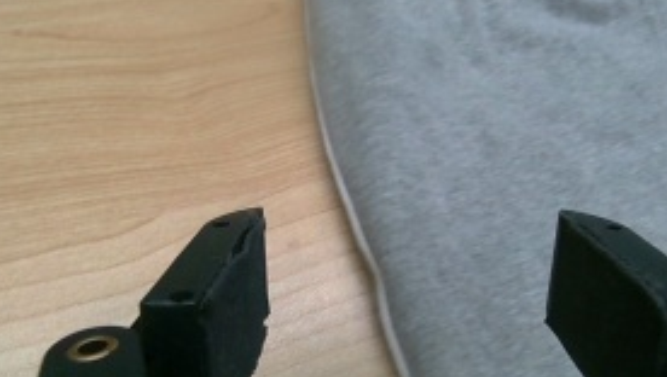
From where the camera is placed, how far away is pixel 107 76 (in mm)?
190

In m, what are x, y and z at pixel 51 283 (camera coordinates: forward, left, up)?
(0.141, 0.074, -0.025)

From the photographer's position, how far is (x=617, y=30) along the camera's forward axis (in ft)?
0.771

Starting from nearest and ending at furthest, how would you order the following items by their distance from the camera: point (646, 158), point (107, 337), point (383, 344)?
point (107, 337) < point (383, 344) < point (646, 158)

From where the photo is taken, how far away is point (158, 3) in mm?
218

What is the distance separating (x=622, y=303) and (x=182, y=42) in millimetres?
180

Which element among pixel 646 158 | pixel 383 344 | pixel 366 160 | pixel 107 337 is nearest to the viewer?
pixel 107 337

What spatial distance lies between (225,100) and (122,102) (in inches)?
1.36

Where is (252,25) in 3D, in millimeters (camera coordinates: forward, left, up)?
(216, 32, 65)

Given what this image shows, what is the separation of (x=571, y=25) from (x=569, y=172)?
87mm

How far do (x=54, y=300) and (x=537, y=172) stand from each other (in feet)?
0.498

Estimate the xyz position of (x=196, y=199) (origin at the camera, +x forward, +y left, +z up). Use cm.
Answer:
(16.2, 4.1, -0.3)

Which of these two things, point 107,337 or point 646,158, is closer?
point 107,337

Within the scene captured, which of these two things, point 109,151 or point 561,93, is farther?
point 561,93

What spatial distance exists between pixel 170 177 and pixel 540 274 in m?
0.117

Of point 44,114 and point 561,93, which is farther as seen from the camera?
point 561,93

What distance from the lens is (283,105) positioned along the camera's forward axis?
0.190 metres

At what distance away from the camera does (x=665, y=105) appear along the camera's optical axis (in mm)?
209

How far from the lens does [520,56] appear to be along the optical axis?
0.214 metres

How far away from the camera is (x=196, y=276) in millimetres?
75

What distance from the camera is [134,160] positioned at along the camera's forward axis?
0.553 ft

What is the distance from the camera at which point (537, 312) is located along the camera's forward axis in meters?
0.147

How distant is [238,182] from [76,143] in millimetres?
53
